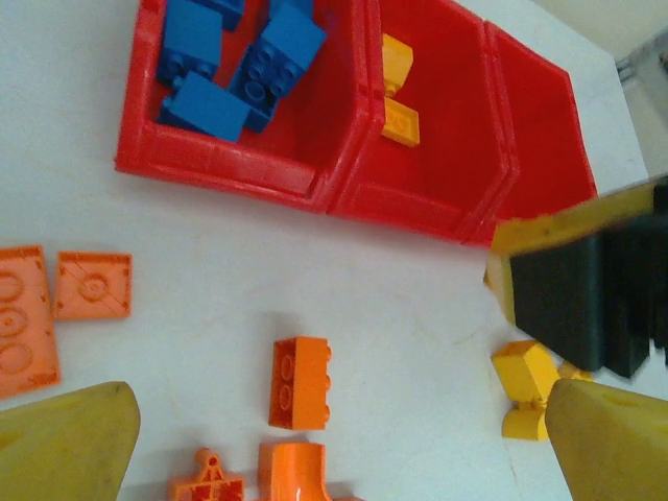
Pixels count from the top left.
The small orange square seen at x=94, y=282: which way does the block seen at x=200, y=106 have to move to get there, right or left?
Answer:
left
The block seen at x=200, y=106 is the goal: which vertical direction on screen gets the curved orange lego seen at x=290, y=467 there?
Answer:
up
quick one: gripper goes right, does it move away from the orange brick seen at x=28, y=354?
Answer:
yes
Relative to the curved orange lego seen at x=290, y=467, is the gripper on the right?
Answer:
yes
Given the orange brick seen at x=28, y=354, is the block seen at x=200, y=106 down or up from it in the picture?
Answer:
up
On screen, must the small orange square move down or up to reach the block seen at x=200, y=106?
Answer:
up
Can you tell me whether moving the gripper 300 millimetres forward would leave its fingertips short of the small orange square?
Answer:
no
